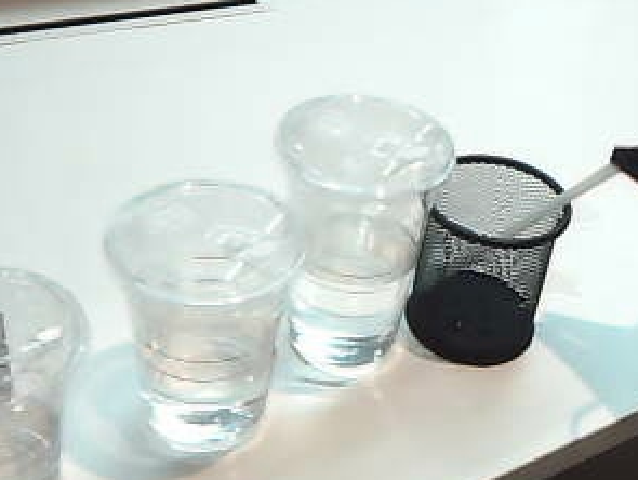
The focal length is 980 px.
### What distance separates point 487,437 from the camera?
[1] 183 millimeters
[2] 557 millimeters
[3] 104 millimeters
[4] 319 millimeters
2

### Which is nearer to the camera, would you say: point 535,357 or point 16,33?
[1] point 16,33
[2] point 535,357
2

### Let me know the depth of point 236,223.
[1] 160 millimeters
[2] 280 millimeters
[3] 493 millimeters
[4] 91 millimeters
3

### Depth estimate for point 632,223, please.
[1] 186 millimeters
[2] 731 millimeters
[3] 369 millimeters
2

